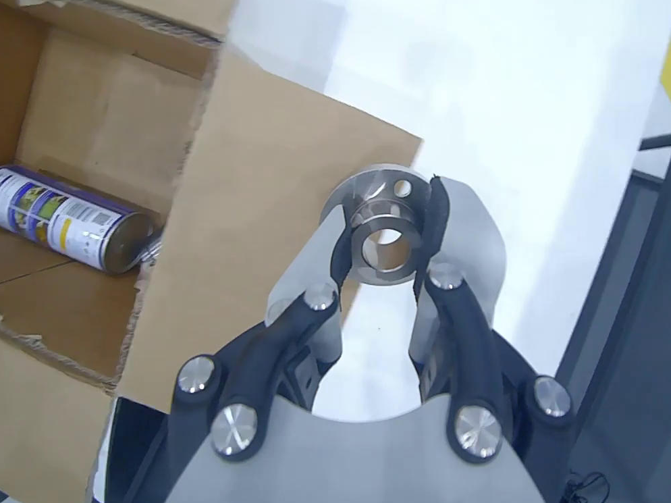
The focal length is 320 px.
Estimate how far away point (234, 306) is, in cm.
19.3
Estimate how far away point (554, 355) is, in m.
0.347
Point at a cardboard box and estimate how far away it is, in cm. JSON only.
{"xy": [110, 85], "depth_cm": 33.2}
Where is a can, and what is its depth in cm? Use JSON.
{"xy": [83, 226], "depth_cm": 28.4}
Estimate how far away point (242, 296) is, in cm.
19.2
